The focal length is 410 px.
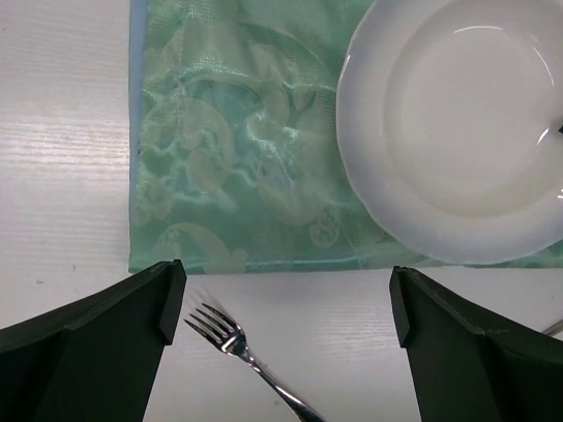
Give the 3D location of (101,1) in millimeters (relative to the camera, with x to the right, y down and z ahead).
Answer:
(-128, -150, 301)

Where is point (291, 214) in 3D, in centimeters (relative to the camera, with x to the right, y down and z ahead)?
(0.8, 0.3, 33.7)

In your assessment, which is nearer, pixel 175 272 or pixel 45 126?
pixel 175 272

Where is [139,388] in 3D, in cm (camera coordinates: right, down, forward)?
(-4.2, 5.3, 12.0)

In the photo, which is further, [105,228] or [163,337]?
[105,228]

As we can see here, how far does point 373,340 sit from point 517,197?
0.180 metres

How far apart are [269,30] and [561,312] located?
408 mm

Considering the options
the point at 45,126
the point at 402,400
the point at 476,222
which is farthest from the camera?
the point at 402,400

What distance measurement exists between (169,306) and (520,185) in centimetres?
25.9

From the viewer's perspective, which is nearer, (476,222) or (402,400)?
(476,222)

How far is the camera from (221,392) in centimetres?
35.0

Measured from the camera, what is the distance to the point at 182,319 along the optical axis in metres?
0.336

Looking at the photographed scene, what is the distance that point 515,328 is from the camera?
0.086m

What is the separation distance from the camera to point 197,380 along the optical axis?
34.5 centimetres

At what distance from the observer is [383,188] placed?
0.869ft

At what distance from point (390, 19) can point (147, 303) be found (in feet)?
0.700

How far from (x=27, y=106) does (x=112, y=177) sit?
0.074 metres

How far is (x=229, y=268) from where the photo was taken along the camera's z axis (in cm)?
32.3

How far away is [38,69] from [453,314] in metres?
0.320

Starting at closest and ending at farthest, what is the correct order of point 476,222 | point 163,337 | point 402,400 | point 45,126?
1. point 163,337
2. point 476,222
3. point 45,126
4. point 402,400

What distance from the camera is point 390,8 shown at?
24.1cm

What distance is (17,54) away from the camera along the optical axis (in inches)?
11.59

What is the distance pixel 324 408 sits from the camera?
1.217ft
